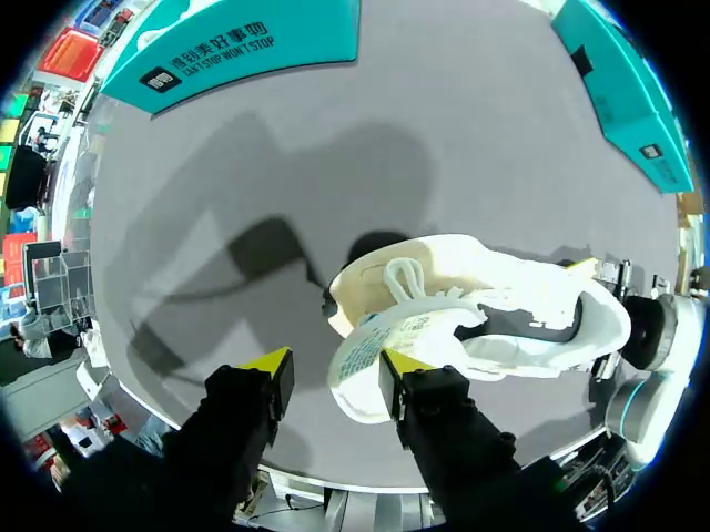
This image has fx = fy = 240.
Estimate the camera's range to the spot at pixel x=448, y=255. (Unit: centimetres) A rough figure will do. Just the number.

20

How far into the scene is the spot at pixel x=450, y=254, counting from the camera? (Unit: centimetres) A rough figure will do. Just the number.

20

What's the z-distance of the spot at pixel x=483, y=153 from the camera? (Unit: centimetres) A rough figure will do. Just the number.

19

